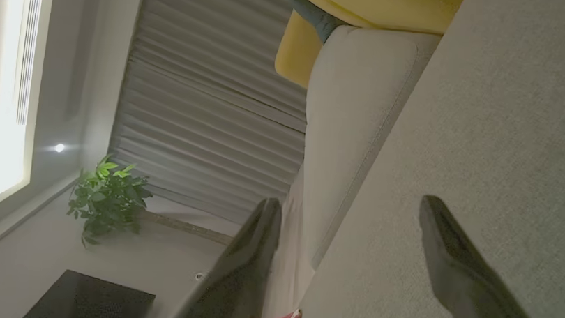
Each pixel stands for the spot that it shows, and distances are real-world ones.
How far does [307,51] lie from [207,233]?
2206mm

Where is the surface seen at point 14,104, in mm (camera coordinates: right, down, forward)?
(-2186, -439, 3226)

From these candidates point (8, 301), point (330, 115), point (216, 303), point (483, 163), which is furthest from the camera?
point (8, 301)

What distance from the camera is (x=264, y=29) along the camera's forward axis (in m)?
3.74

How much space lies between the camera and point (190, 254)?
374.4 cm

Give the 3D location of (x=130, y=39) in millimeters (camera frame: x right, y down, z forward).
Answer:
(-1497, -1195, 3826)

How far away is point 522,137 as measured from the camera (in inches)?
7.25

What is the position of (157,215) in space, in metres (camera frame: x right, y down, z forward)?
(-1.302, 0.609, 3.886)

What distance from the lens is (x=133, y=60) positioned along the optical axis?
3.98 meters

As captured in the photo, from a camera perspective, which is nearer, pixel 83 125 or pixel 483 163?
pixel 483 163

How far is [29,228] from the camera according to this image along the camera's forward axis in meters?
3.48

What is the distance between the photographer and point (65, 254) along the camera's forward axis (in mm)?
3323

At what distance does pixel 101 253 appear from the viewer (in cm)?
344.2

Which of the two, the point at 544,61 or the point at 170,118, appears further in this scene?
the point at 170,118

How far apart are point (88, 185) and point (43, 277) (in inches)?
35.60

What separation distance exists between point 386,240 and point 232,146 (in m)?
3.98

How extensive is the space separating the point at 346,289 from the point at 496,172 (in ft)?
0.71

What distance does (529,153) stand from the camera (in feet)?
0.57

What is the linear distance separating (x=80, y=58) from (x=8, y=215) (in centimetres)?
159.9

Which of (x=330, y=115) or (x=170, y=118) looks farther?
(x=170, y=118)

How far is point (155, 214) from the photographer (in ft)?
12.76

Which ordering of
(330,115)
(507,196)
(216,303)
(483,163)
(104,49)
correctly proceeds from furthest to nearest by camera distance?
(104,49), (330,115), (483,163), (507,196), (216,303)

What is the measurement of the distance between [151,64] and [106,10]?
1.994 ft
